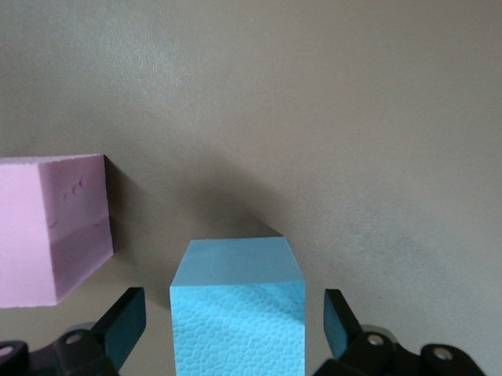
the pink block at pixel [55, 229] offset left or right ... 7.6 centimetres to the left
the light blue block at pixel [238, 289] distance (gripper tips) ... 3.8 centimetres
